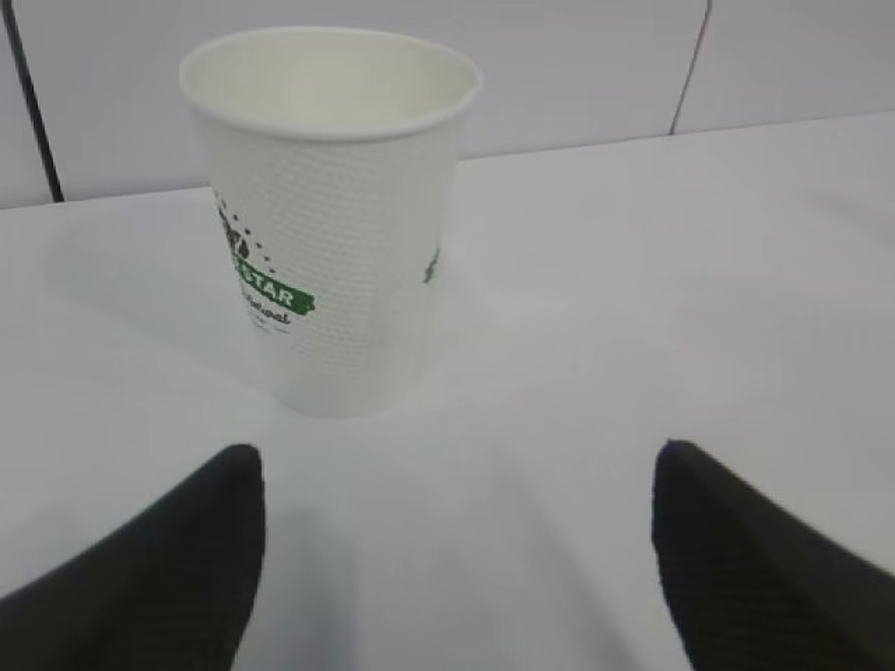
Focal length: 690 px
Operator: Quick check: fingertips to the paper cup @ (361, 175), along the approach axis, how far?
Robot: About 80 mm
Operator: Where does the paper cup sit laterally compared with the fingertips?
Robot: 26 mm to the left
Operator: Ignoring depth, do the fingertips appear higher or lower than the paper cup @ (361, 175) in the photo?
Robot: Lower
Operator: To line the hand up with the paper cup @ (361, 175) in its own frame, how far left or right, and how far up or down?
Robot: 26 mm to the left, then 42 mm up
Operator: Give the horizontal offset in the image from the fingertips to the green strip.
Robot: 49 mm to the left
